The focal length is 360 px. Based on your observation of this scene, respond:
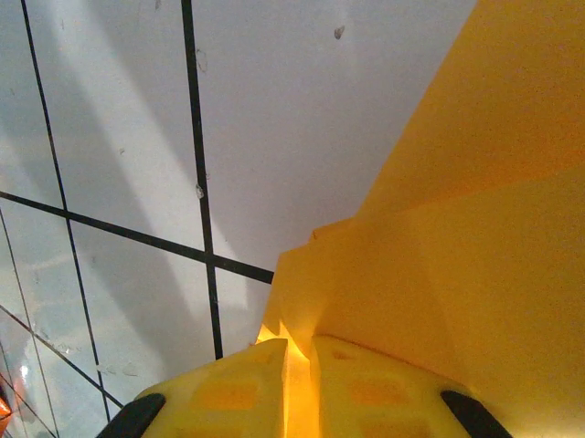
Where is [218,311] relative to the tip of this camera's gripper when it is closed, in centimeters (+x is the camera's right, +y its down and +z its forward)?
(-2.6, -0.6, 2.2)

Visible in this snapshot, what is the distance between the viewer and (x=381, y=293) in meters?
0.073

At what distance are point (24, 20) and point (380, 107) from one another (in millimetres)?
160

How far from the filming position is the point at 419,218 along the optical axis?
0.215ft

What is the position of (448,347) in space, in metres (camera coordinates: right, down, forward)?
(0.029, 0.024, 0.068)

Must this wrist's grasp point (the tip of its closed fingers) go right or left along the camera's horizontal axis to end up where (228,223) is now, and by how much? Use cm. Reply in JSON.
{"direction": "left", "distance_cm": 2.0}

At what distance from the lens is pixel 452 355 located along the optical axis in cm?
6.8

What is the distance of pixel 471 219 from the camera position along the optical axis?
0.197ft

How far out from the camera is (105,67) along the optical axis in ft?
0.392

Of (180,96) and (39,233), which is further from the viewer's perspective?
(39,233)

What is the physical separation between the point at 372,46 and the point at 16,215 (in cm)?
23.2

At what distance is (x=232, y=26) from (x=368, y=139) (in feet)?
0.142

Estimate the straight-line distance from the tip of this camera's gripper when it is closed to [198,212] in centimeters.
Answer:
5.1

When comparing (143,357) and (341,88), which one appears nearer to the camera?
(341,88)

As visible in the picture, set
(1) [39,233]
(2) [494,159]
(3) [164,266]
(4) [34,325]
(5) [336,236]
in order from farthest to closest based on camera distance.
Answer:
(4) [34,325], (1) [39,233], (3) [164,266], (5) [336,236], (2) [494,159]

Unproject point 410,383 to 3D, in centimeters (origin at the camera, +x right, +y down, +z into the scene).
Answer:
(2.2, 3.0, 6.6)

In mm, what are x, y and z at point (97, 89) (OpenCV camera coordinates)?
(-69, -47, 126)

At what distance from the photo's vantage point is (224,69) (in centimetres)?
8.9

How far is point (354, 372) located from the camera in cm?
7.1

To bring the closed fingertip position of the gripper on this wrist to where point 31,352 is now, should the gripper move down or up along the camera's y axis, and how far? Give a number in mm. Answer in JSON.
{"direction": "down", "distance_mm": 64}

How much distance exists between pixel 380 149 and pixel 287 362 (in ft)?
0.196

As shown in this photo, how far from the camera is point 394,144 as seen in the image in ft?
0.224

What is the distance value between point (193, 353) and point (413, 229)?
98mm

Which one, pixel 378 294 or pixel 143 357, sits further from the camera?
pixel 143 357

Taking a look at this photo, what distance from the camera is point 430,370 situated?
0.234 ft

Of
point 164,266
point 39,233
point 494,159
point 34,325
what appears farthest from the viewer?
point 34,325
